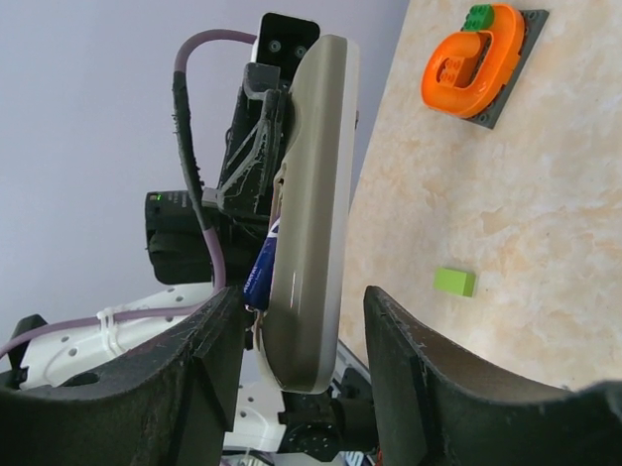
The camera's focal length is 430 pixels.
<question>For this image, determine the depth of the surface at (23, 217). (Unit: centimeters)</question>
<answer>63.7 cm</answer>
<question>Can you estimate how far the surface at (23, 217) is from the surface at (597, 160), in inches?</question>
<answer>28.7 in</answer>
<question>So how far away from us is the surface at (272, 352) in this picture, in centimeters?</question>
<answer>13.7 cm</answer>
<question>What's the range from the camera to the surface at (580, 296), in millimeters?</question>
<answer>351 mm</answer>
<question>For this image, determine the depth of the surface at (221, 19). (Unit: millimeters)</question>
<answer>674 mm</answer>
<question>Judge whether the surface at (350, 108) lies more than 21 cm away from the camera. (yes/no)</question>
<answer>no</answer>
